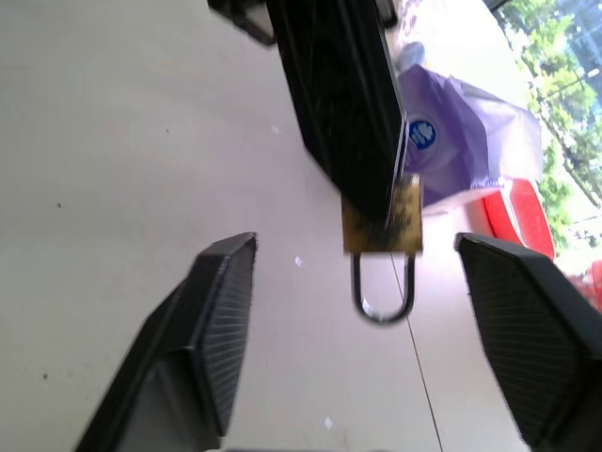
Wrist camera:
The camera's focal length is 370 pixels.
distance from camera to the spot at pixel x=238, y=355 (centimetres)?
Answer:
Approximately 8 centimetres.
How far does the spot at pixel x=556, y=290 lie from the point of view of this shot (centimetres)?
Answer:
Approximately 7 centimetres.
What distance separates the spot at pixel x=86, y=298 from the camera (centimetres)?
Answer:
Approximately 15 centimetres.
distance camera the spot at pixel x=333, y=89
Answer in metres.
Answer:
Approximately 0.10 metres.
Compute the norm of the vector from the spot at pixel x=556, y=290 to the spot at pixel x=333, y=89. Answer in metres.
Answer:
Approximately 0.07 metres.
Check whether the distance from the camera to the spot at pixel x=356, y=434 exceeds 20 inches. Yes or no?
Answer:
No.
